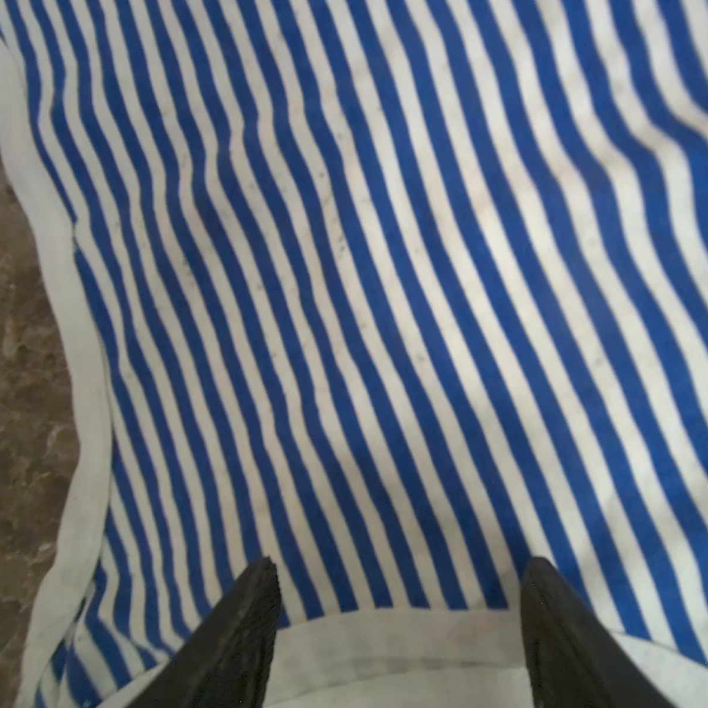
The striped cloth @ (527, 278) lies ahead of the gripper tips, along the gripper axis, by 0.032 metres.
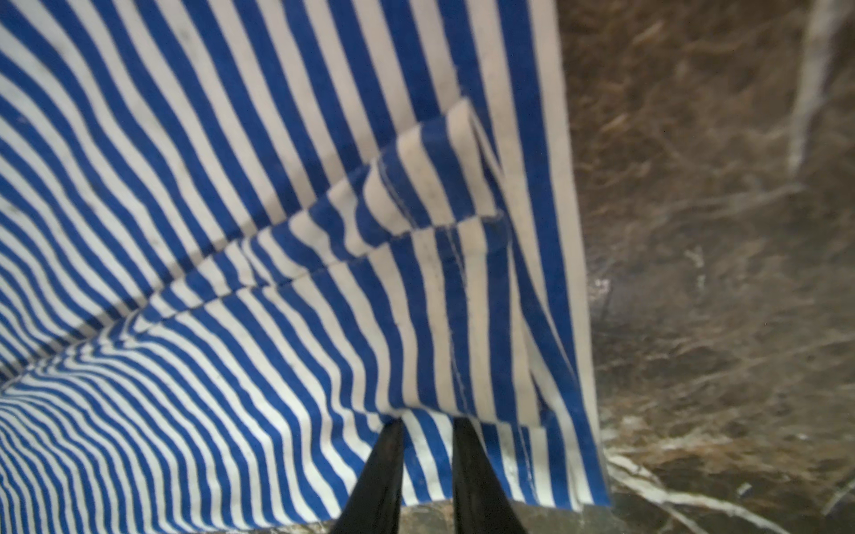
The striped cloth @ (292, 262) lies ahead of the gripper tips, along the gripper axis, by 0.006 metres.
